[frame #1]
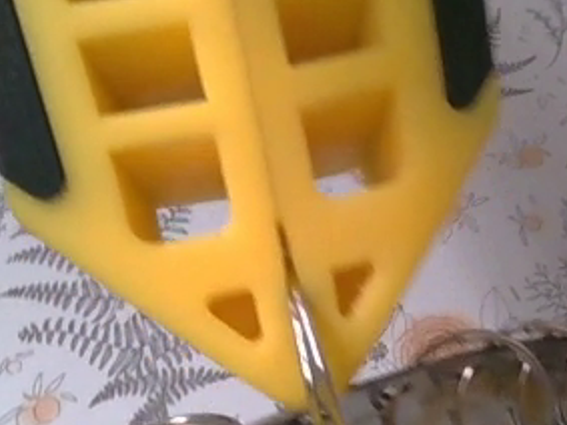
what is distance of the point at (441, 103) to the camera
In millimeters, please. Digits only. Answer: 79
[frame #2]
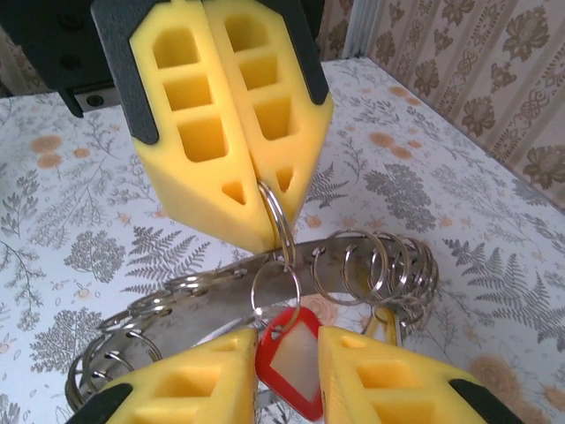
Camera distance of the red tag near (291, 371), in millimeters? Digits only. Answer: 93
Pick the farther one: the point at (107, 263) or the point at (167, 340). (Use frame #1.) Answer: point at (167, 340)
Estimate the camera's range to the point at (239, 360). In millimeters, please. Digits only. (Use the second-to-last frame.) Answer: 83
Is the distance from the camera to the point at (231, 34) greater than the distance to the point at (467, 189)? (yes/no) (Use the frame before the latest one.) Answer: no
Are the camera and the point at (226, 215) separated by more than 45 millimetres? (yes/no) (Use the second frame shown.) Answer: yes
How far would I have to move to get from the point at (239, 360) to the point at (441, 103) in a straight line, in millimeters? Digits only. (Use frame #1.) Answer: 34
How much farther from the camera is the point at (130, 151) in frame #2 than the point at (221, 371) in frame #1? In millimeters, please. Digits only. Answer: 152
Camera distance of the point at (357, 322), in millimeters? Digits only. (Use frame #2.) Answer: 341
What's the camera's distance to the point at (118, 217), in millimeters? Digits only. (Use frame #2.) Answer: 402
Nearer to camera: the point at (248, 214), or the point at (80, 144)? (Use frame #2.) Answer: point at (248, 214)
